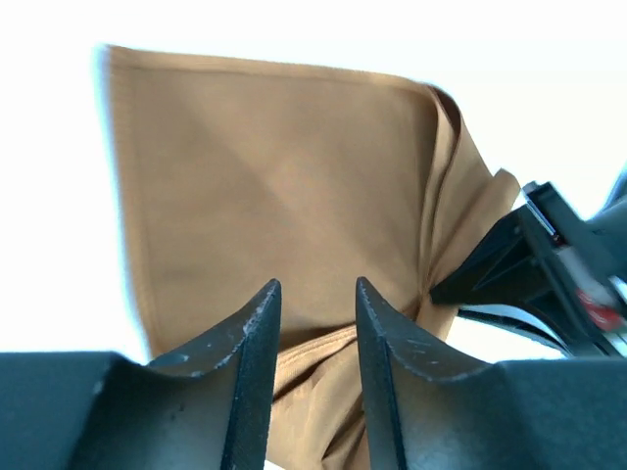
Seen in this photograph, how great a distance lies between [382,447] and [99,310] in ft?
0.47

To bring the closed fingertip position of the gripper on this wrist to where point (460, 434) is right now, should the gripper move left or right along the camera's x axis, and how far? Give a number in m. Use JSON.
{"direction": "right", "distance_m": 0.018}

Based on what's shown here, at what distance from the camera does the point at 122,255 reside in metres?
0.17

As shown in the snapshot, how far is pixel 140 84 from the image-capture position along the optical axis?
0.17 m

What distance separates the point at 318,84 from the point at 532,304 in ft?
0.53

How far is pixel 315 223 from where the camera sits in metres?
0.23

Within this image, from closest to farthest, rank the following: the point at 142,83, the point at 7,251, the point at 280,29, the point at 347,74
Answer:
the point at 7,251, the point at 142,83, the point at 280,29, the point at 347,74

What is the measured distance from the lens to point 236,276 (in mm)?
200

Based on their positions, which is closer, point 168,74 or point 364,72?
point 168,74

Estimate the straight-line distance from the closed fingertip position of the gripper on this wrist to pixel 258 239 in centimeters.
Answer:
6.7

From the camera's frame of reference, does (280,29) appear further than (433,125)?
No

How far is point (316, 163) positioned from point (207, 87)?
0.07 meters

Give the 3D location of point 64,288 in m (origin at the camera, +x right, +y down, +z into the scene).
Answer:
(-0.108, 0.022, 0.161)

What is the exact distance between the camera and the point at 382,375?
7.7cm

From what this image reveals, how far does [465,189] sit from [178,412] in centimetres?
27.5

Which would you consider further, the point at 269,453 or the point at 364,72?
the point at 364,72

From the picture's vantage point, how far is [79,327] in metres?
0.17

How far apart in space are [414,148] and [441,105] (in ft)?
0.13

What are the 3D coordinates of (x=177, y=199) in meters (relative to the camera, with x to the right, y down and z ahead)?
(-0.067, -0.018, 0.183)

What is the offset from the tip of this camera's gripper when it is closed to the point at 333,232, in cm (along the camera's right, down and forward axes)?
(1.0, -2.1, 8.2)

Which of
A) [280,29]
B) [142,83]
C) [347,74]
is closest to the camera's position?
[142,83]

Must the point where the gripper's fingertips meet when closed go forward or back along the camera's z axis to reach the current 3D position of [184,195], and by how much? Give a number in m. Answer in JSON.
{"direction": "forward", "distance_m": 0.035}

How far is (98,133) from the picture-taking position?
0.541 ft

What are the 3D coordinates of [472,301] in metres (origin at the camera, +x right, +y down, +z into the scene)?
(0.092, 0.038, 0.228)

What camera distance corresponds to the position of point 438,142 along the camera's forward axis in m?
0.27

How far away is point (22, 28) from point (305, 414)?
223 mm

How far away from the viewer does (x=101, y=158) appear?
6.54 inches
